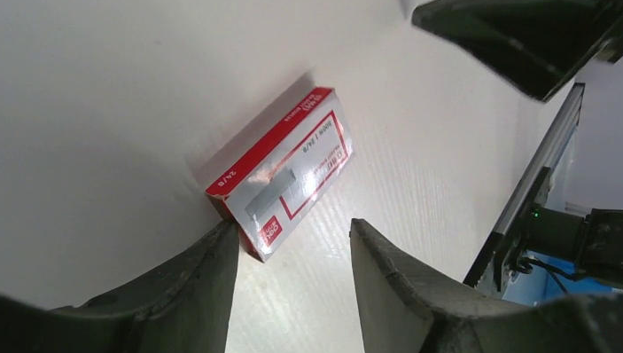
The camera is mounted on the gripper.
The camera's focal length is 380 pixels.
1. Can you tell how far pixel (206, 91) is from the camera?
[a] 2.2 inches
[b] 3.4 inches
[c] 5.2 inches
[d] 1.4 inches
c
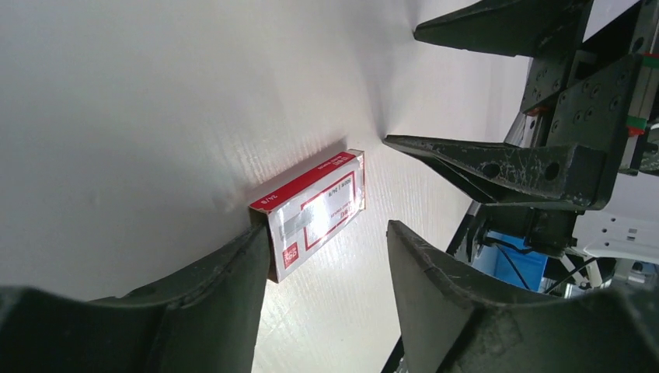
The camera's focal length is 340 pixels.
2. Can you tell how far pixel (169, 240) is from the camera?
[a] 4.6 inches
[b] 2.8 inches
a
